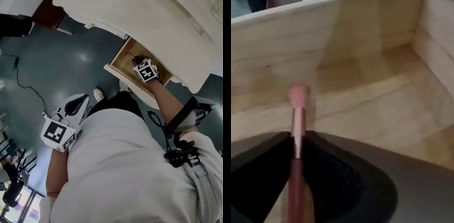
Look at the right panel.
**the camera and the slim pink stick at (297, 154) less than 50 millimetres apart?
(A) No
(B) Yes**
(A) No

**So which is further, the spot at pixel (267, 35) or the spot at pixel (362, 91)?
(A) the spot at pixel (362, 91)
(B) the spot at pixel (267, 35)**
(A) the spot at pixel (362, 91)

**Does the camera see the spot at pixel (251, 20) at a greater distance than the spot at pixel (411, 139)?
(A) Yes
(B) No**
(B) No

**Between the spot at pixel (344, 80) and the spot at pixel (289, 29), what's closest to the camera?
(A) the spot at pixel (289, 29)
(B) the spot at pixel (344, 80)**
(A) the spot at pixel (289, 29)

